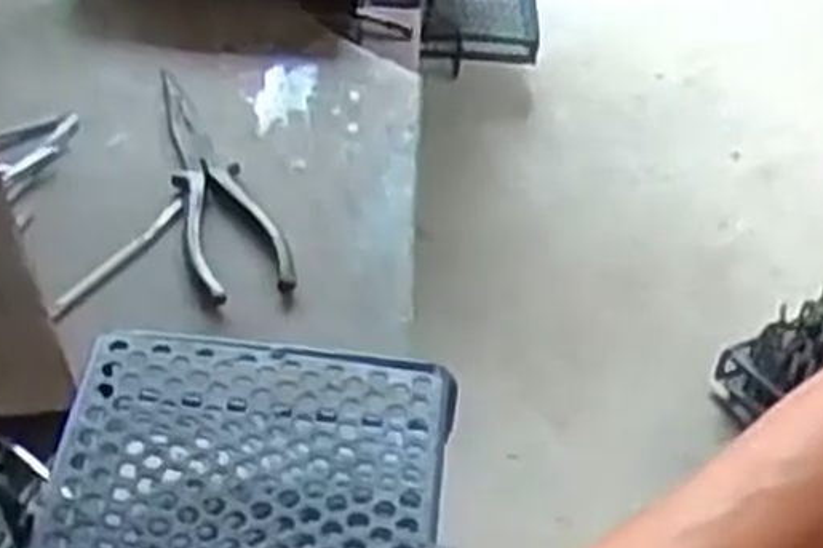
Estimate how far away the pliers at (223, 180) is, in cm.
70.4
